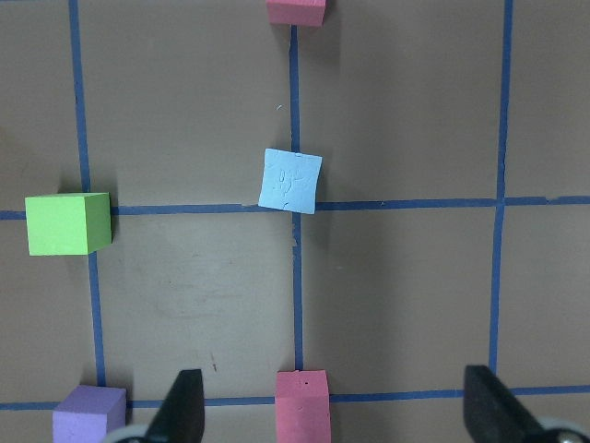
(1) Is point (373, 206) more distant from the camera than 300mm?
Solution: Yes
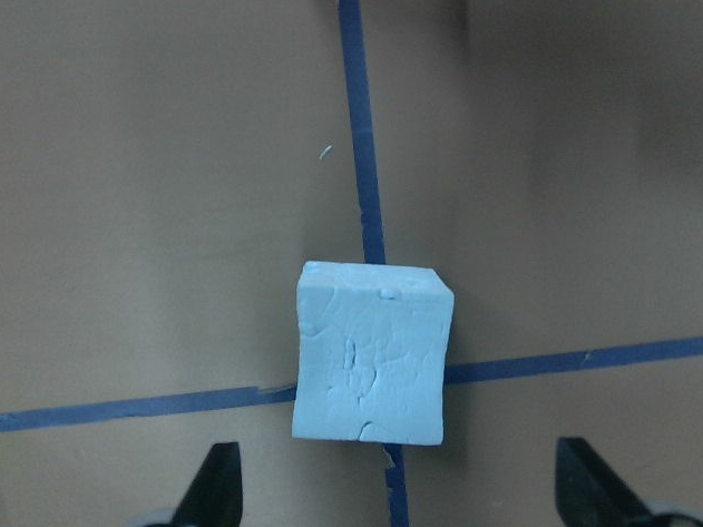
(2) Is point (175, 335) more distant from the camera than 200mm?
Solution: Yes
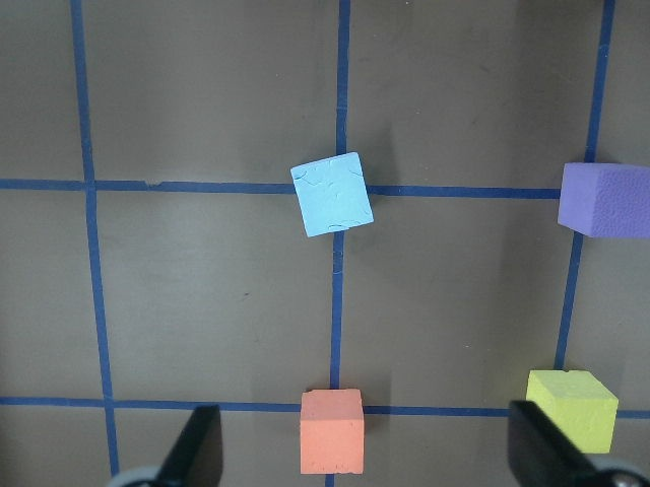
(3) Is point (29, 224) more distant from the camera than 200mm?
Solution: Yes
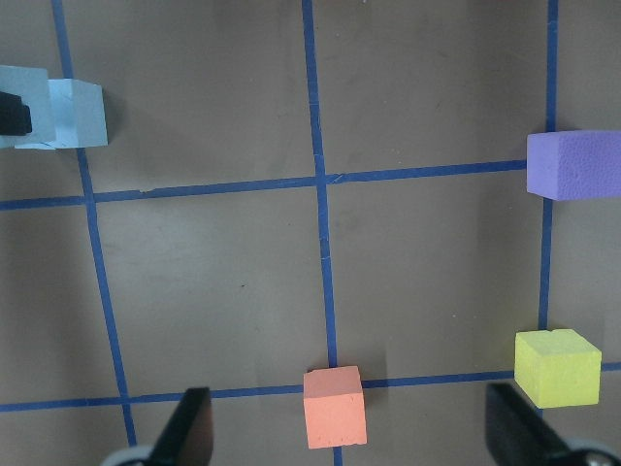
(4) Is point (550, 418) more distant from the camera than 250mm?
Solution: Yes
